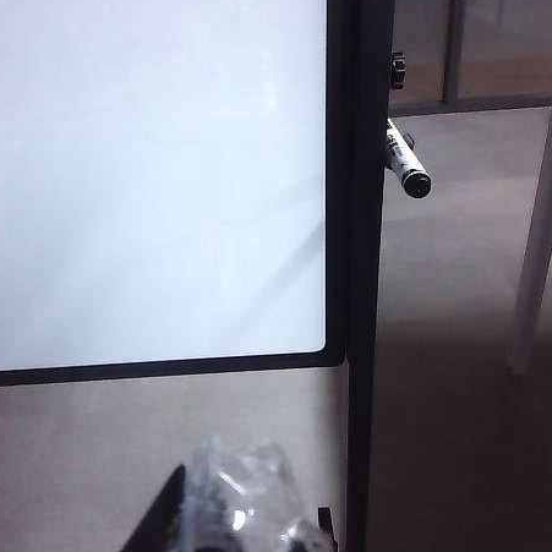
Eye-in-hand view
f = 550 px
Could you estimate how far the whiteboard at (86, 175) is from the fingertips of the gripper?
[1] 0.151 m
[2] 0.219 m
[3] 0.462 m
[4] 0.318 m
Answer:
4
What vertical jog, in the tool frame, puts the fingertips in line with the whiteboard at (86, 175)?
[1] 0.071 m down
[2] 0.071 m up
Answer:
1
